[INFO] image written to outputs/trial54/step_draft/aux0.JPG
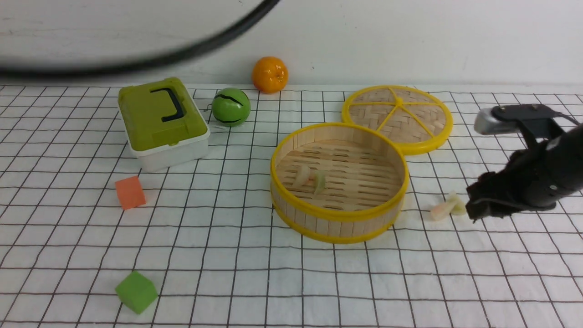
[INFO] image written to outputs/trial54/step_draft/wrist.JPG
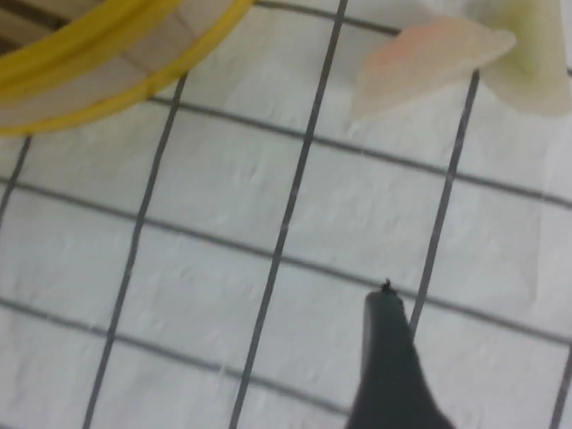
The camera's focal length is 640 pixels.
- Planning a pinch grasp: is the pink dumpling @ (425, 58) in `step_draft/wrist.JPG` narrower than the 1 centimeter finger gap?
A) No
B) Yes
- A)
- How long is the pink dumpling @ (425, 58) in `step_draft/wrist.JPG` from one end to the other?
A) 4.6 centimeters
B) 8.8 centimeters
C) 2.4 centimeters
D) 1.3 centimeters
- A)
